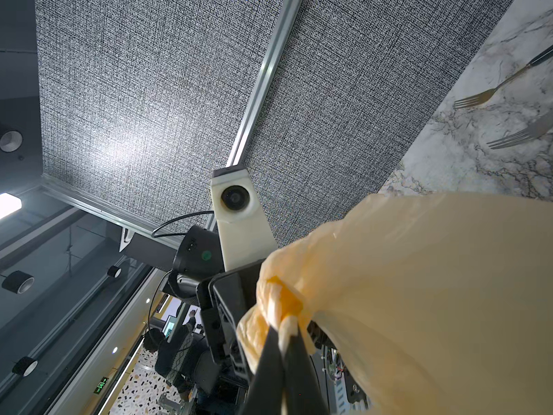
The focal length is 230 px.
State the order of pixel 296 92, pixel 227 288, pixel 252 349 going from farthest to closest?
pixel 296 92 → pixel 227 288 → pixel 252 349

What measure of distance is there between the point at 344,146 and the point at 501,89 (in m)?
0.326

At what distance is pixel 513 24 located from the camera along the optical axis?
1.334ft

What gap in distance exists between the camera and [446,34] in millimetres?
499

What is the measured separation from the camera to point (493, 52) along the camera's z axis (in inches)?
16.77

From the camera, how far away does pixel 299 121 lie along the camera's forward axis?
0.622m

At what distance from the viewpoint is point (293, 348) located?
0.251 ft

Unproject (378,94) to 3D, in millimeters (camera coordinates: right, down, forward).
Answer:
(260, -267, 571)

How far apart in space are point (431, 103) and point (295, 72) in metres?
0.348

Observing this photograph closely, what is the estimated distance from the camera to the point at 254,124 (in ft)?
2.062

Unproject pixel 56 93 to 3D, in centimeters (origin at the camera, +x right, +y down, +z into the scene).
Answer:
(-60.7, -29.5, 65.5)

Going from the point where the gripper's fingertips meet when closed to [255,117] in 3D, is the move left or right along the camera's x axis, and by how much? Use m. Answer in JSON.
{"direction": "left", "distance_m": 0.059}

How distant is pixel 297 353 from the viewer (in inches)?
2.93

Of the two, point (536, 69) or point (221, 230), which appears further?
point (536, 69)

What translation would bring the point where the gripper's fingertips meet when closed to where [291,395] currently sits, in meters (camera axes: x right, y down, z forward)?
(0.000, -0.003, -0.035)

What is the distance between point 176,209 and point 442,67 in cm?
82.6

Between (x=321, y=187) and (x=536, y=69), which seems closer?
(x=536, y=69)

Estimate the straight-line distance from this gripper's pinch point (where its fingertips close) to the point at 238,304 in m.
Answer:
0.069

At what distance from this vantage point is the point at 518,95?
343 mm

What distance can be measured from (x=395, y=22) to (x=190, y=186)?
26.38 inches

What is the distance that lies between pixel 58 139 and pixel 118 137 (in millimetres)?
193

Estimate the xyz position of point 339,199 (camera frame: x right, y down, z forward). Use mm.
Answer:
(195, -24, 705)

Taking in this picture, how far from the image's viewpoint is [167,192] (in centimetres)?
75.2

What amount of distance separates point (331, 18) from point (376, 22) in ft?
0.339

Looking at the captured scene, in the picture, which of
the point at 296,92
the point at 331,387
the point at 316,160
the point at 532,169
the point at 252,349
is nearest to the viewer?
the point at 252,349

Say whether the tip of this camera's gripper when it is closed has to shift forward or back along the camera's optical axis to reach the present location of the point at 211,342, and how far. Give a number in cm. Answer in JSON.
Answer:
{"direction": "forward", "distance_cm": 10.0}

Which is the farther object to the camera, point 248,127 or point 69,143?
point 69,143
